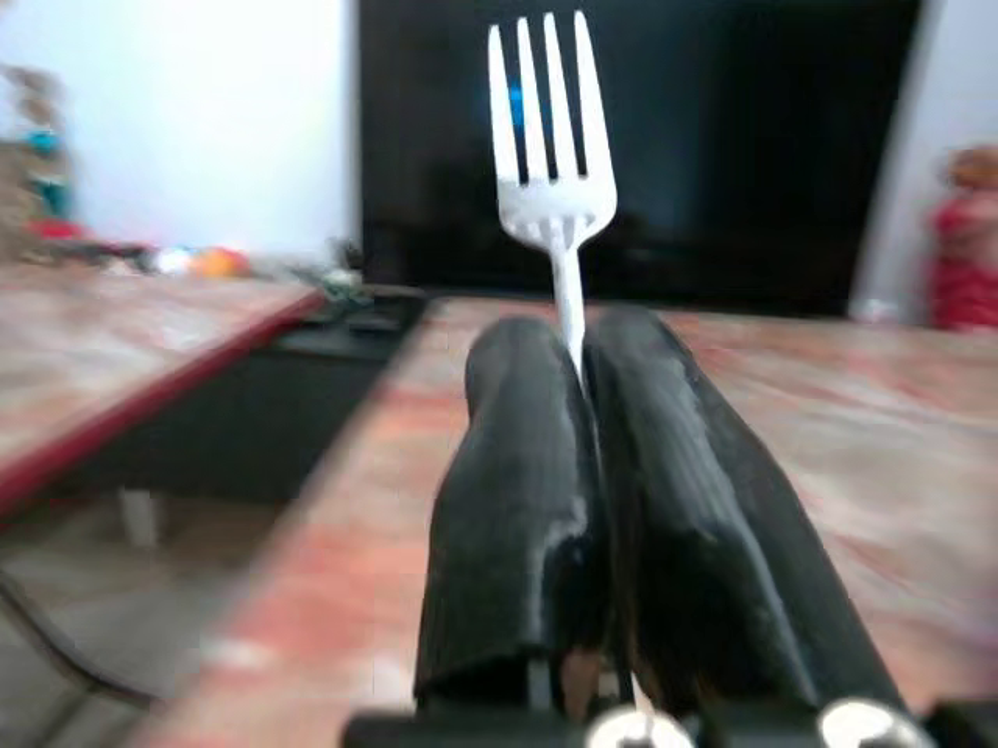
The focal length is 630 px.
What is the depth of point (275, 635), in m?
0.27
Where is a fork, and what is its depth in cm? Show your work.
Pixel: (549, 214)
Endpoints: (497, 200), (615, 186)
Apparent span = sqrt((615 - 497)^2 + (200 - 186)^2) = 119 px
Real span ≈ 2.3 cm
Distance = focal length * real span / apparent span = 630 * 2.3 / 119 = 12.2 cm
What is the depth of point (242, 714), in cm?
23.5
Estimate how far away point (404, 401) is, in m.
0.53
